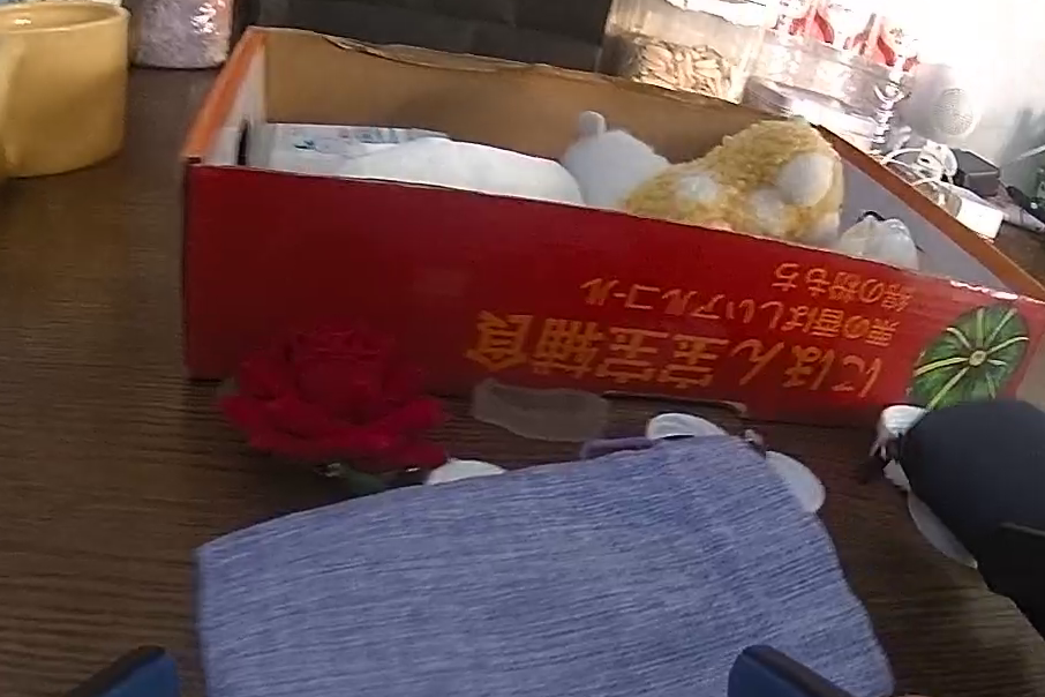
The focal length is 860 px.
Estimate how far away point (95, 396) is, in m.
0.246
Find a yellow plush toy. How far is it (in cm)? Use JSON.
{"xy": [749, 180], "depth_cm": 30.9}
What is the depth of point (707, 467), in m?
0.211
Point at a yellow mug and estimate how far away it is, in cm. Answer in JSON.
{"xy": [39, 89], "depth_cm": 34.7}
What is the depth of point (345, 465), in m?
0.219
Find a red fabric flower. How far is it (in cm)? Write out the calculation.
Position in the image: (336, 397)
Opposite edges: (218, 402), (430, 395)
Apparent size = √((430 - 218)² + (402 - 395)²) = 212 px
Physical size ≈ 5.7 cm
Distance = focal length · physical size / apparent size = 860 · 5.7 / 212 = 23.1 cm
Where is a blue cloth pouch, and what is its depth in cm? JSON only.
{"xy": [519, 630], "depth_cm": 17.3}
